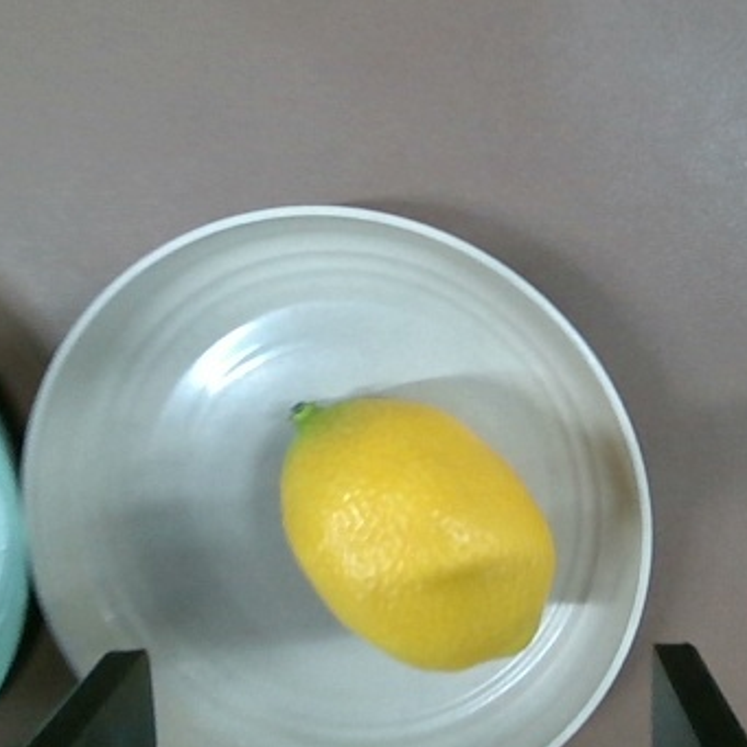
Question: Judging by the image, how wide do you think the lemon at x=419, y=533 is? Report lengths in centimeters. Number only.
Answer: 7.1

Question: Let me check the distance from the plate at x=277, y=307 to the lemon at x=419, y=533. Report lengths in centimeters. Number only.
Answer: 9.4

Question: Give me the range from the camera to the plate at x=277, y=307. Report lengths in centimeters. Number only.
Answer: 26.7

